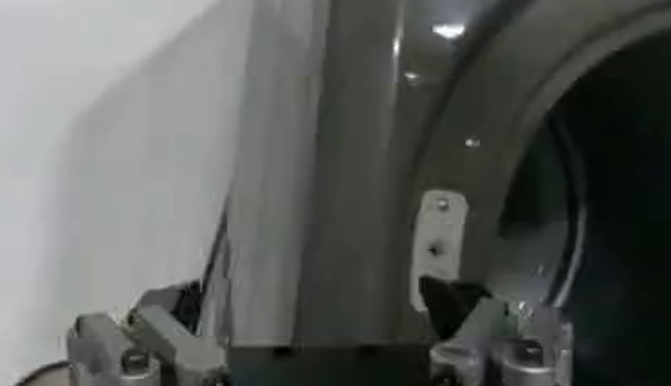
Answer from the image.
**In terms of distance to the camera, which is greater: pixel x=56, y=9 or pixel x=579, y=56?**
Pixel x=56, y=9 sits farther back.

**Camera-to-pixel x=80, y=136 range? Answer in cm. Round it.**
114 centimeters or so.

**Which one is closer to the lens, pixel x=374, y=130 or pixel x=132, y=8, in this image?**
Pixel x=374, y=130, by the look of it.

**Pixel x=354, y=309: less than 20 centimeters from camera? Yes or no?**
no

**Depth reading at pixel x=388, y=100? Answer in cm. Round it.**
Estimated at 41 centimeters.

